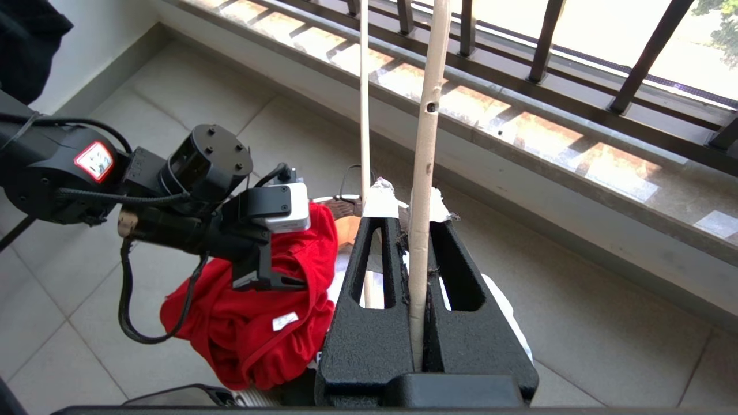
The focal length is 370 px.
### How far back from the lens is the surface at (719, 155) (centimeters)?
47.5cm

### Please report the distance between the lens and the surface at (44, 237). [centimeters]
112.5cm

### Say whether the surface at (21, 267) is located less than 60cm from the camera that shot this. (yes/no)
no

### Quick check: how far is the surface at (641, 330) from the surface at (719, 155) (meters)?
0.366m

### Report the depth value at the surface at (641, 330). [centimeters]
68.7cm

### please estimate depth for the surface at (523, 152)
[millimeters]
596mm

